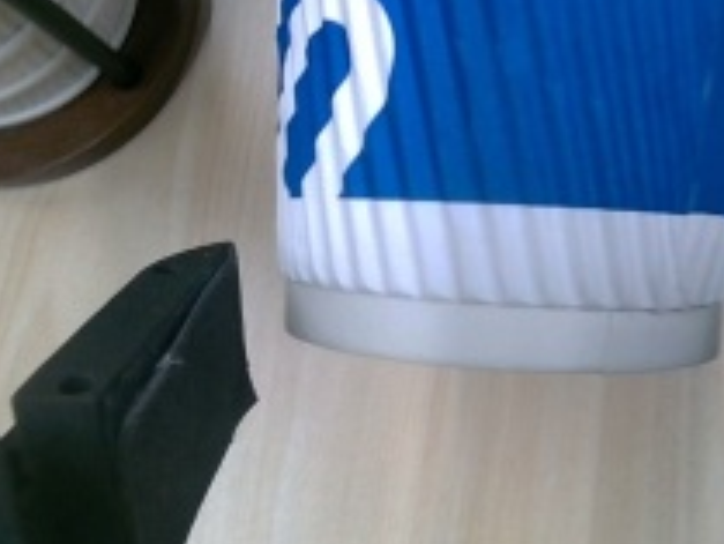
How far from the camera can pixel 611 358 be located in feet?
0.258

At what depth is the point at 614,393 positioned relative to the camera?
0.636 ft

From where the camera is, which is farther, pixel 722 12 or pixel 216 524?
pixel 216 524

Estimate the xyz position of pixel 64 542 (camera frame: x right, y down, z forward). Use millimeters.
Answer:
(-27, 25, 73)

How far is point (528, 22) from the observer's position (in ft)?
0.240

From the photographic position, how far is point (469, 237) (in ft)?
0.255

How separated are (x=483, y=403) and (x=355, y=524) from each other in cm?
4.5

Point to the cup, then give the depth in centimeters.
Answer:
(507, 84), 7.5 centimeters

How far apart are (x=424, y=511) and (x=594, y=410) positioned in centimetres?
5.1

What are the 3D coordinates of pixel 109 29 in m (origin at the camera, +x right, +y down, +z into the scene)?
(-0.062, -0.061, 0.192)

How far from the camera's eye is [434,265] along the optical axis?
7.9 cm

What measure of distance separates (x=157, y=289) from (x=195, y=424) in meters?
0.016

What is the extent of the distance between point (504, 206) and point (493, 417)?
130 mm

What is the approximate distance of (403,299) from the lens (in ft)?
0.264

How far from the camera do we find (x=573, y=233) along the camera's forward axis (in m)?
0.077

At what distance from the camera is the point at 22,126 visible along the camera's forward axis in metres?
0.203

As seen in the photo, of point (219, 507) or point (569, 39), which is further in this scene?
point (219, 507)
